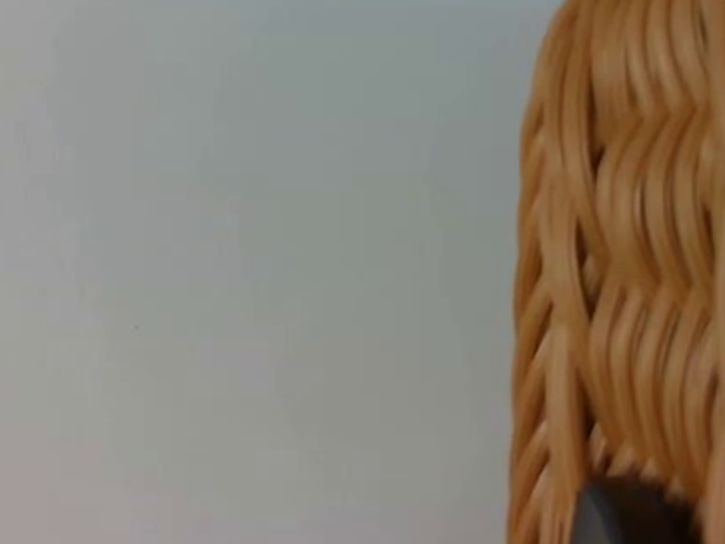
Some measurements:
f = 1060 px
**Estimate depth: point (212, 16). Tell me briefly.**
Point (212, 16) sits 270mm from the camera.

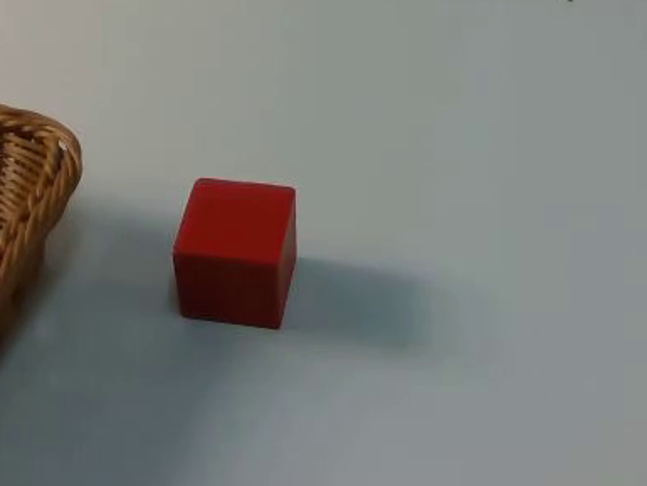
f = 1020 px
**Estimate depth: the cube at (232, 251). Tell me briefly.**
The cube at (232, 251) sits 459mm from the camera.

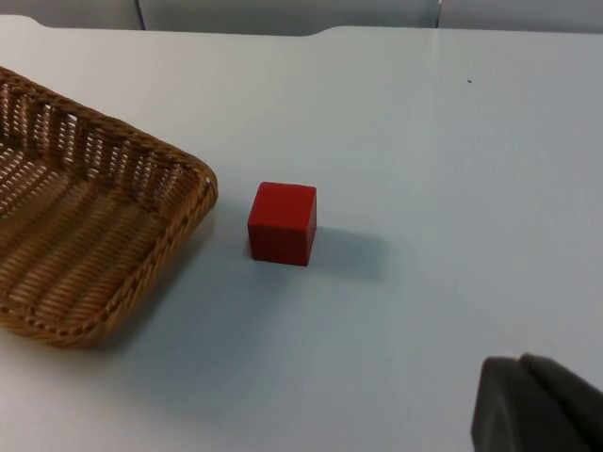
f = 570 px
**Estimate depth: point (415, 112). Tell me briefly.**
Point (415, 112) sits 631mm from the camera.

